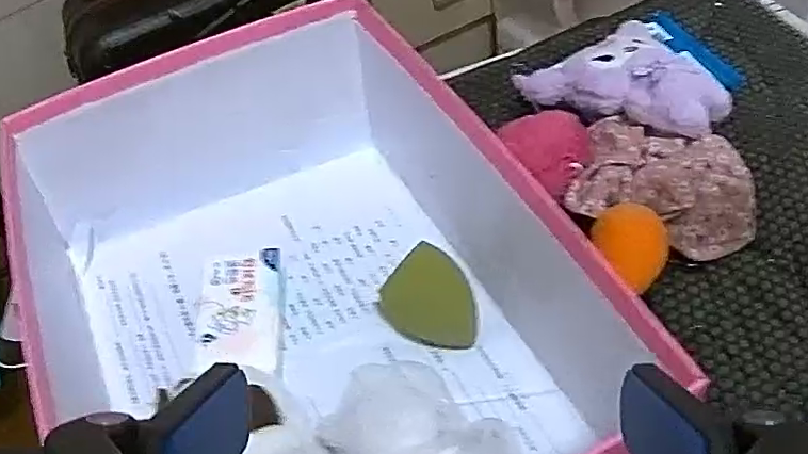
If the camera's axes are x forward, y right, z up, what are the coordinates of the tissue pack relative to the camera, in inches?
(15.1, -3.5, -2.1)
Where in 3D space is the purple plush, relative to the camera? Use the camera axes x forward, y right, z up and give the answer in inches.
(17.3, 4.9, 2.7)
